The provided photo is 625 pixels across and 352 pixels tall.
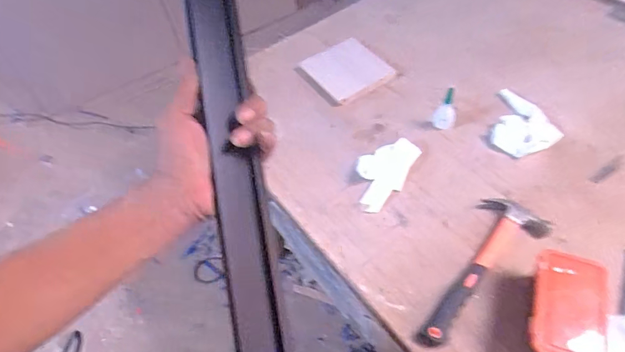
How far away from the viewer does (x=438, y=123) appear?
75.5 centimetres

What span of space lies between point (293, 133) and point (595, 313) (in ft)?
1.780

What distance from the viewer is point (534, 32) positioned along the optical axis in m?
0.871

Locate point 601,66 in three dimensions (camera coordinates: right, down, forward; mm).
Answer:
(586, -221, 815)

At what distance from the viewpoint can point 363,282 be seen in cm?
59.5

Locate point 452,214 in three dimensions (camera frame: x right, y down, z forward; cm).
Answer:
(22.7, 6.3, 65.3)

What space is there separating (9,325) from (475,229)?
58.8 cm

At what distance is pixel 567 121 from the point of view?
0.726 metres

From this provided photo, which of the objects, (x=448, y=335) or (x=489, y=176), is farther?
(x=489, y=176)

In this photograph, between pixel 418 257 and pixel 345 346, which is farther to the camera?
pixel 345 346

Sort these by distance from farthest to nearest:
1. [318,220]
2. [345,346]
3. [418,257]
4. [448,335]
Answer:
[345,346]
[318,220]
[418,257]
[448,335]

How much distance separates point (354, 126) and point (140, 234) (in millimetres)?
522

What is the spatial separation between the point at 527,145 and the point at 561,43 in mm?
316

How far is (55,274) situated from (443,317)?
18.24 inches

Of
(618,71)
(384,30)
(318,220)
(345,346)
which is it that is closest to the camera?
(318,220)

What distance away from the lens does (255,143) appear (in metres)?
0.356

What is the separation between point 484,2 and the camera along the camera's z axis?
3.105 ft

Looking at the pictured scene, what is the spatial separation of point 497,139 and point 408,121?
163 mm

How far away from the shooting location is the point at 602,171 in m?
0.669

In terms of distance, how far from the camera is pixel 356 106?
32.39 inches

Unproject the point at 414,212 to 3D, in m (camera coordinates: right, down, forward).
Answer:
(0.168, 0.061, 0.663)

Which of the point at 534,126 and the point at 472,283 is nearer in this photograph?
the point at 472,283

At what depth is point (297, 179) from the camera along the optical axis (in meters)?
0.731
